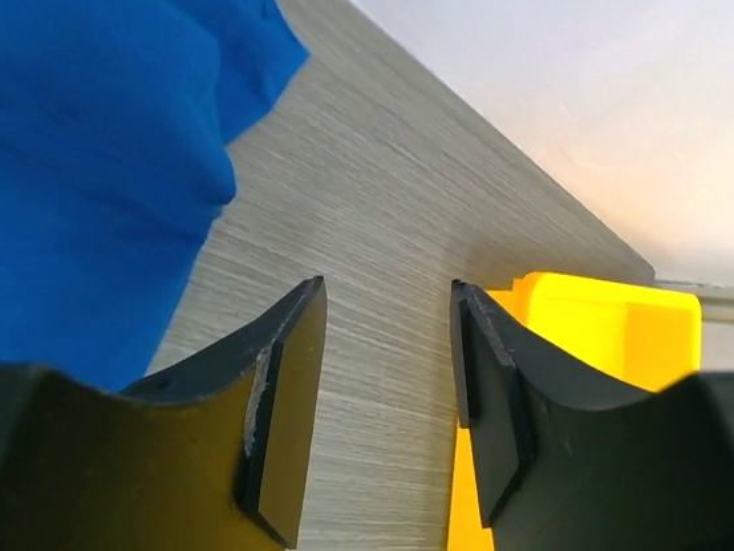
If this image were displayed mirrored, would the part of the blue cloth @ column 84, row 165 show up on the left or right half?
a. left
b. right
b
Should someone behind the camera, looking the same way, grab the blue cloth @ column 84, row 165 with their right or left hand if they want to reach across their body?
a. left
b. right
b
